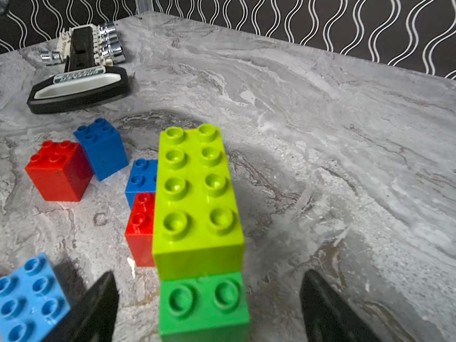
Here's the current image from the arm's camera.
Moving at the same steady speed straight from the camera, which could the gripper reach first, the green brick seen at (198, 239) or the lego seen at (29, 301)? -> The green brick.
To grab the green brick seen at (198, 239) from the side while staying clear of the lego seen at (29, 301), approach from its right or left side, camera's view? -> Right.
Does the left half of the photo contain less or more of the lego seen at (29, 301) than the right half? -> More.
